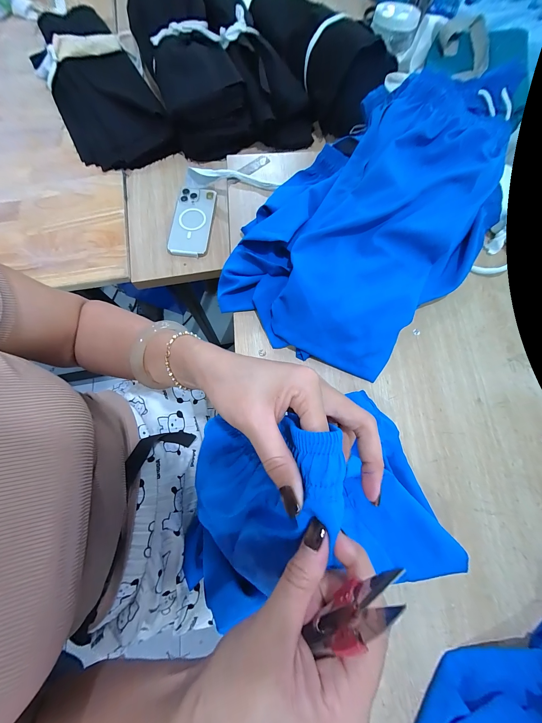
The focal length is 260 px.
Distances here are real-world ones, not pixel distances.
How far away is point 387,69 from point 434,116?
223mm

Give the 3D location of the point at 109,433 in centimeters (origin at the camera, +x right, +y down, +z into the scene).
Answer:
(-19.0, 8.5, 30.3)

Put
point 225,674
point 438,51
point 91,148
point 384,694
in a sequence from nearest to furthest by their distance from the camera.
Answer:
1. point 225,674
2. point 384,694
3. point 438,51
4. point 91,148

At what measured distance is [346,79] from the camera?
51.9 cm

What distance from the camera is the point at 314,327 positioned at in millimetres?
399

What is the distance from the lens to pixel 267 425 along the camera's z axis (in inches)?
6.52

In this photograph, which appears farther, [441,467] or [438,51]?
[438,51]

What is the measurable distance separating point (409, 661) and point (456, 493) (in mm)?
205

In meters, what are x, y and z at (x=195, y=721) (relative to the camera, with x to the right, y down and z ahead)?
(-0.037, 0.178, 0.128)

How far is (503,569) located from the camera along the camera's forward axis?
333 mm

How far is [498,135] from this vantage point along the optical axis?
1.308ft

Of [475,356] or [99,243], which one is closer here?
[475,356]

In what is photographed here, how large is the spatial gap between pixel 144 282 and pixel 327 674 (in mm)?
550

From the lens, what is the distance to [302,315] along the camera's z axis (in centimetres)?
39.7

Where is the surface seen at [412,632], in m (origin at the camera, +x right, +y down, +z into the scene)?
(0.173, 0.330, 0.314)

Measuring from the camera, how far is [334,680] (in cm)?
11.6

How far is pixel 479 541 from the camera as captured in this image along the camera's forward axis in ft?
1.121

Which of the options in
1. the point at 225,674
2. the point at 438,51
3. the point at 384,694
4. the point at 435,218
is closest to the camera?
the point at 225,674

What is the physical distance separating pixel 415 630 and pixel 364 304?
0.419 m

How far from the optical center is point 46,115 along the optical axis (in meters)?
0.577

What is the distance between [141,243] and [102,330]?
1.095 ft

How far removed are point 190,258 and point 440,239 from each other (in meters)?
0.436

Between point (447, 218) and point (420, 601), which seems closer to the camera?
point (420, 601)
